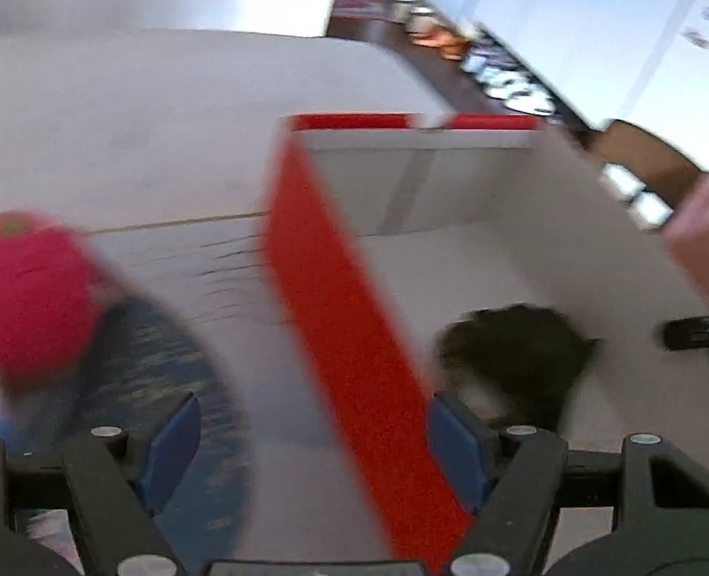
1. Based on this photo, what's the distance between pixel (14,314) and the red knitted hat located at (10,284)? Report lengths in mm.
Approximately 14 millimeters
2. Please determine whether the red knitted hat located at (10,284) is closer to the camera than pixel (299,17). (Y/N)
Y
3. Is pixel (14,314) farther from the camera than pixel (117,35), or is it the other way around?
Pixel (117,35)
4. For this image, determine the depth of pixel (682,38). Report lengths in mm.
Approximately 1604 millimeters
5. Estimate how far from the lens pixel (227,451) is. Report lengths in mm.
Approximately 286 millimeters
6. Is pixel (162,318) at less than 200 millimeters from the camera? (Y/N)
N
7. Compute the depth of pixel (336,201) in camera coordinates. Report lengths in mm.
Approximately 357 millimeters
